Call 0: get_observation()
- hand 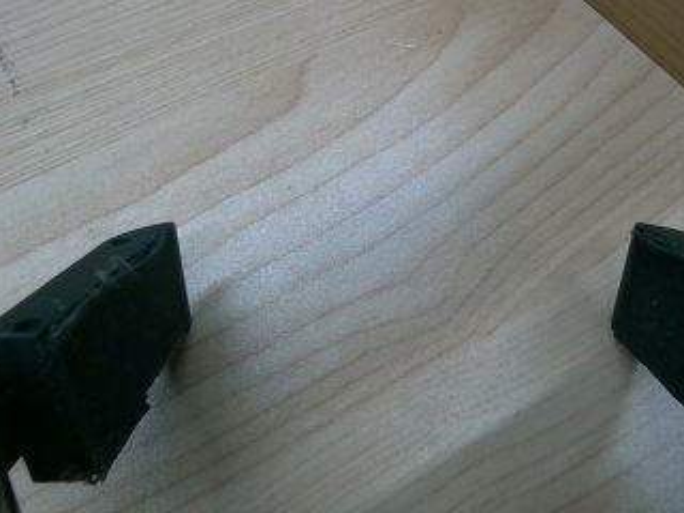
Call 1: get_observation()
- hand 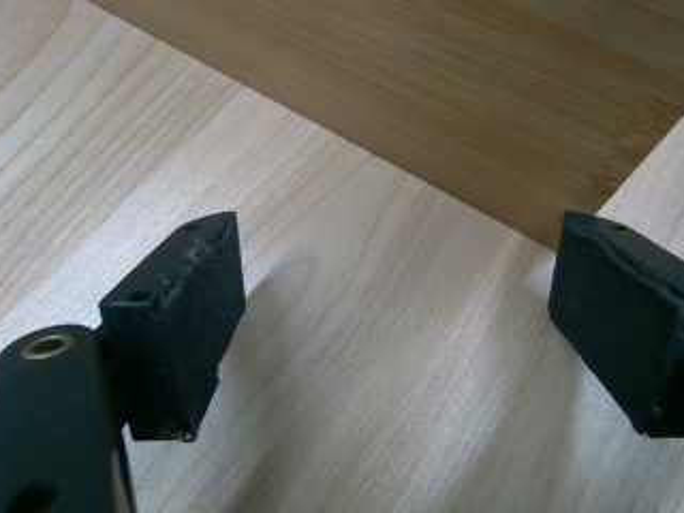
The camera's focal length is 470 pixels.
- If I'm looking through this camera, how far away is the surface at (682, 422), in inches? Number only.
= 2.4
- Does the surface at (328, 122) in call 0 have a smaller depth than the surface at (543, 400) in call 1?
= no
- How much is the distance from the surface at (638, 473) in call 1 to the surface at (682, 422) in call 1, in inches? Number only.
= 1.3
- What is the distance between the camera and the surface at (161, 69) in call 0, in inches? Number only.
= 5.0
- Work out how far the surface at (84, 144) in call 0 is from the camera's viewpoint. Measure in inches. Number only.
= 4.6
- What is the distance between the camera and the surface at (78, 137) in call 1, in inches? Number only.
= 5.0
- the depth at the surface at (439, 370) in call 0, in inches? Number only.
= 3.6
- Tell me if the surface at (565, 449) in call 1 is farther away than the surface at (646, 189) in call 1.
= no
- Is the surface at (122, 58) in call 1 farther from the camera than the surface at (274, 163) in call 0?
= yes
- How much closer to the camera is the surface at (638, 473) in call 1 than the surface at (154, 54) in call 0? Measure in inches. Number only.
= 1.7
